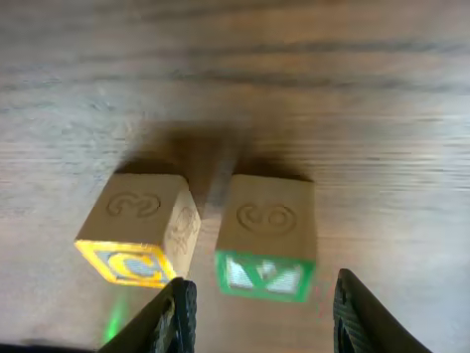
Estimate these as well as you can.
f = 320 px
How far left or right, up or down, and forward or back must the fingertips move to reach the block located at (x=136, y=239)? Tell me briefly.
Roughly 34 mm left, 14 mm up and 8 mm forward.
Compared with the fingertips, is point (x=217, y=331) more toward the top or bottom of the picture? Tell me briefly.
Point (x=217, y=331) is nearer the bottom of the picture than the fingertips.
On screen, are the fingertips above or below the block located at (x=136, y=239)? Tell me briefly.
In the photo, the fingertips are below the block located at (x=136, y=239).
